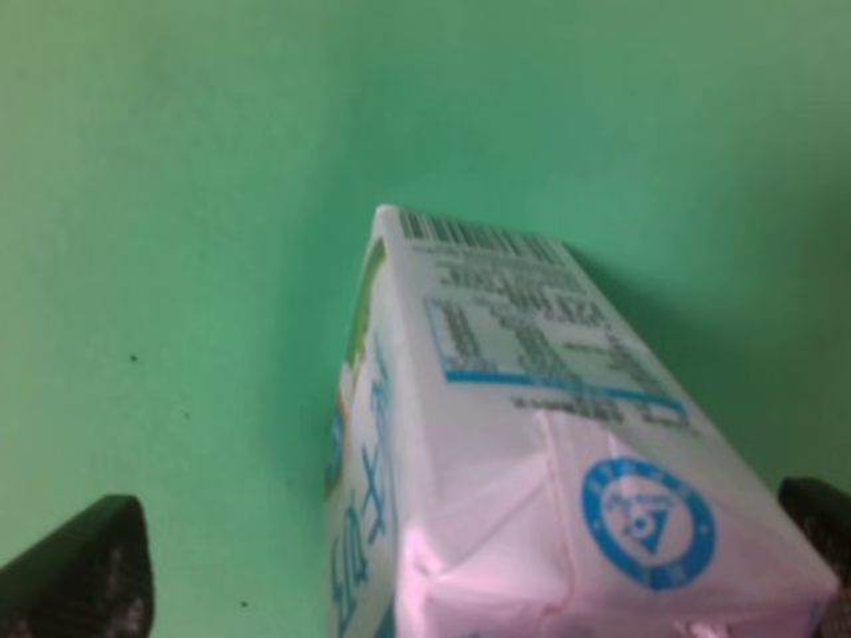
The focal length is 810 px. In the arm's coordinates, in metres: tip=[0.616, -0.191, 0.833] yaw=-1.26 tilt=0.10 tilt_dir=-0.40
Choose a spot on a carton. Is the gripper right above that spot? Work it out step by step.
Carton: at (532, 452)
Where the gripper would land: (410, 360)
Gap right in the image ~ 0.004 m
Gap up in the image ~ 0.027 m, ignoring height (the point only appears below the landing spot because of the viewpoint)
Image right, in the arm's axes = (cos(yaw), sin(yaw)) = (cos(-1.26), sin(-1.26)) = (0.306, -0.952)
Image up, in the arm's axes = (-sin(yaw), cos(yaw)) = (0.952, 0.306)
Move = gap right * image right + gap up * image up = 0.004 * (0.306, -0.952) + 0.027 * (0.952, 0.306) = (0.027, 0.004) m
Target = tip + move = (0.616, -0.191) + (0.027, 0.004) = (0.643, -0.187) m
Distance to move = sqrt(0.027**2 + 0.004**2) = 0.027 m
Lined up (within 0.02 m)? 0.027 >= 0.02, so no
